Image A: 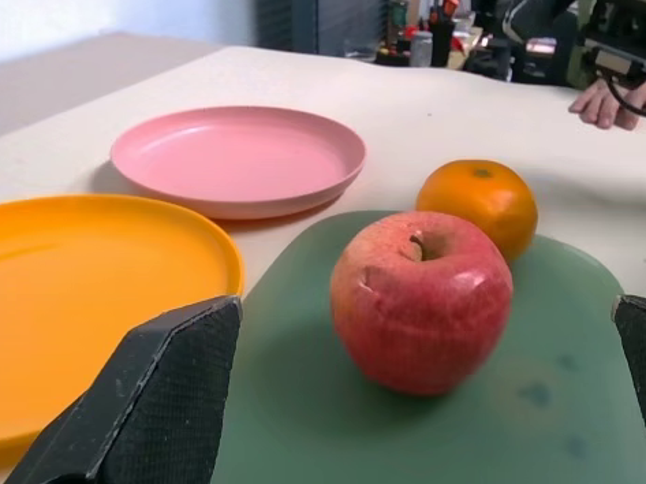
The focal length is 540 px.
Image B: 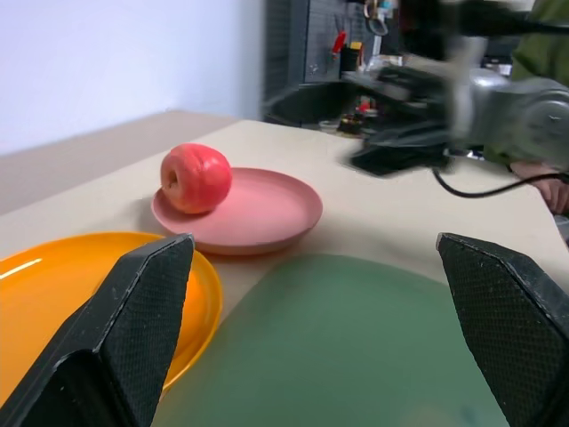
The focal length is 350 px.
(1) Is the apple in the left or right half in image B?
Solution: Left
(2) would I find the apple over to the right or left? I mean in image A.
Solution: Right
